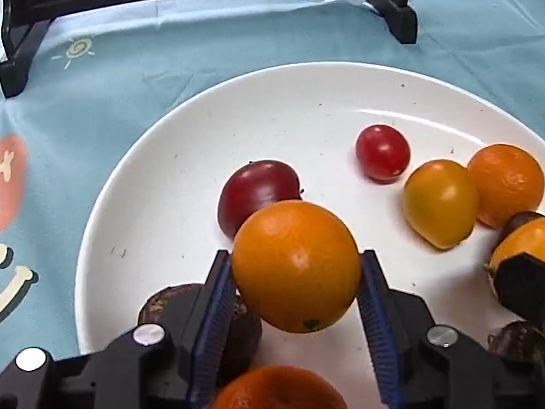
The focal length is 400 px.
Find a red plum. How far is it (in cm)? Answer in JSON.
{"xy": [258, 191], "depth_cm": 16.0}
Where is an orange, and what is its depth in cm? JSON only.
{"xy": [295, 266], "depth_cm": 10.0}
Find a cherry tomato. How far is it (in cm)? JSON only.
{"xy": [382, 152], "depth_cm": 20.2}
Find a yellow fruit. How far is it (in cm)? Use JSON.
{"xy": [442, 202], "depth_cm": 17.1}
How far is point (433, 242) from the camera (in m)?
0.178
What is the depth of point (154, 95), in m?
0.252
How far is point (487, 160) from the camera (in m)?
0.186
